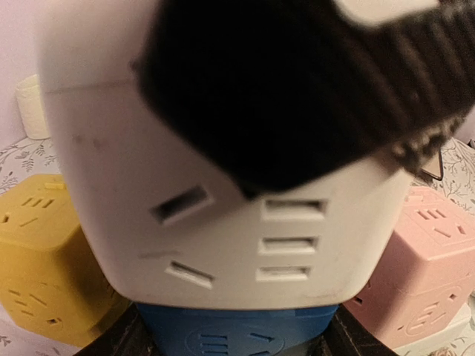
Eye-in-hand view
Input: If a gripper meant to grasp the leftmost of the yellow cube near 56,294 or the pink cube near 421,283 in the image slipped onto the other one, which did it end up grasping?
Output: the pink cube
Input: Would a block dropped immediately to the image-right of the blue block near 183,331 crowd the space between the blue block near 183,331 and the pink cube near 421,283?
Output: yes
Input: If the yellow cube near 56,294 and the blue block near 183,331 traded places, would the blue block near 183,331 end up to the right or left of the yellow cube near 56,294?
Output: left
